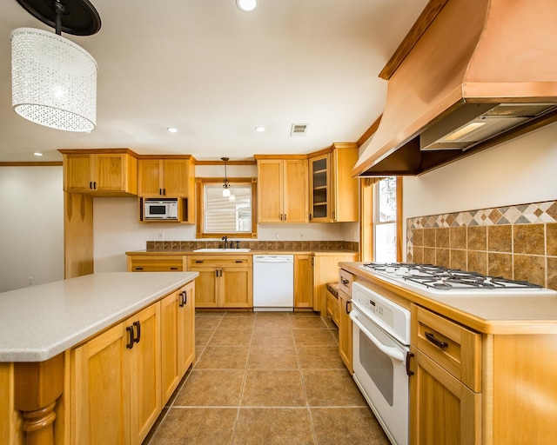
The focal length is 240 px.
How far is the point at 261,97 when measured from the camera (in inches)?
85.2

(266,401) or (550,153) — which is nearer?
(550,153)

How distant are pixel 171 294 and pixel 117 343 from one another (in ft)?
1.84

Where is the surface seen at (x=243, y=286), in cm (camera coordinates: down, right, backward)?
(95, -53, -361)

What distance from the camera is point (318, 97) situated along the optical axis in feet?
7.13

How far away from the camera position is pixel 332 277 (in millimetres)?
3467

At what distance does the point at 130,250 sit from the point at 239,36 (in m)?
3.93

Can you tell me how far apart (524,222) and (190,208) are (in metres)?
3.84

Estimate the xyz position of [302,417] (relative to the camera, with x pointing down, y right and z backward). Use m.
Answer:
(1.27, 0.16, -1.58)

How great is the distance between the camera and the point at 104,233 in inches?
165

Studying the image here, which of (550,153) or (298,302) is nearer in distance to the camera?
(550,153)

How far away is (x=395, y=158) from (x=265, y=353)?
2115 millimetres

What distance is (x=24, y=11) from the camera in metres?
1.29

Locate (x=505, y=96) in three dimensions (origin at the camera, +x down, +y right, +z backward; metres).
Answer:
(-0.41, 0.74, -0.79)

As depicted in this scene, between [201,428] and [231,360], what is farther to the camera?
[231,360]

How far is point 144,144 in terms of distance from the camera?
11.0 ft

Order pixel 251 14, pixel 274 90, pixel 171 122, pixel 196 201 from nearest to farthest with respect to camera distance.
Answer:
1. pixel 251 14
2. pixel 274 90
3. pixel 171 122
4. pixel 196 201

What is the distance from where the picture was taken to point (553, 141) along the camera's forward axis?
106 centimetres

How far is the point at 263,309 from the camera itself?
3.63 m

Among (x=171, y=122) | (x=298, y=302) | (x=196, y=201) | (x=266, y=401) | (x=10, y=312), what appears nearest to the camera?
(x=10, y=312)

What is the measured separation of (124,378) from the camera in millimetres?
1115

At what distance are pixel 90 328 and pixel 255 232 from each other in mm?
3363

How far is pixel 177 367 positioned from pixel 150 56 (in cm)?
218
